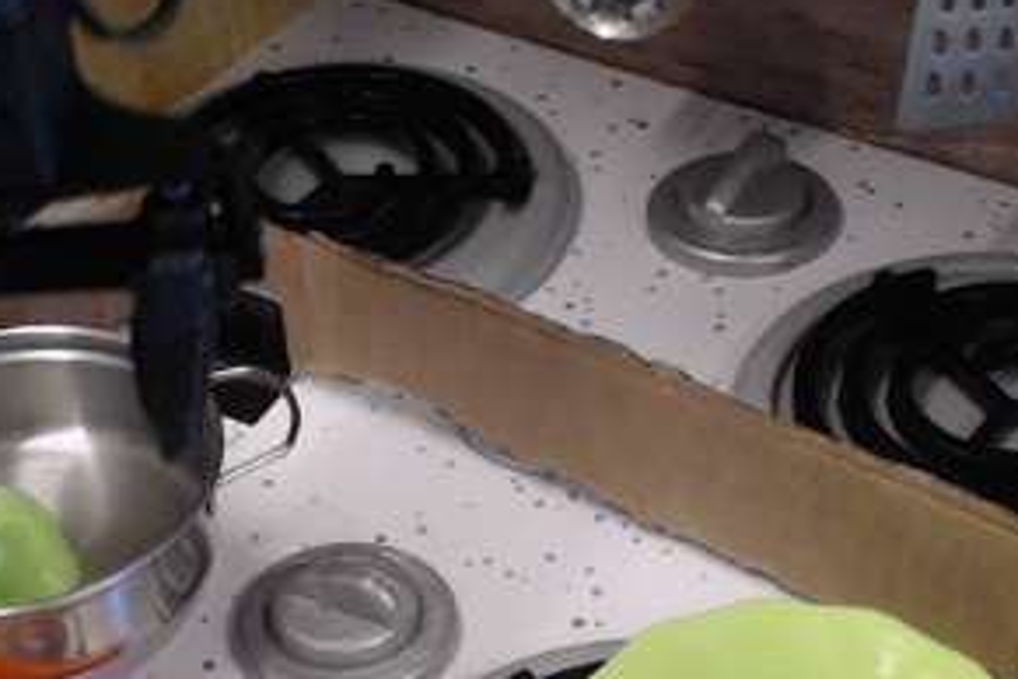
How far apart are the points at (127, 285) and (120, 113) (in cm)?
3.3
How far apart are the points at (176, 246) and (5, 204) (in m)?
0.033
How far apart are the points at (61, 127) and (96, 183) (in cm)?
1.7
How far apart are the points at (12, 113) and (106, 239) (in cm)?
3.7
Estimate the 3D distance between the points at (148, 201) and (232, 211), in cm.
1.6
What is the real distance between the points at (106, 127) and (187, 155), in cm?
2.0
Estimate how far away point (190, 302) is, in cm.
40.8
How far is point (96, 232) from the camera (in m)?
0.413
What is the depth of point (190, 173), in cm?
39.5
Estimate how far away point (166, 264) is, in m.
0.402
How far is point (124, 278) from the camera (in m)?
0.408
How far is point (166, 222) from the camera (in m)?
0.405
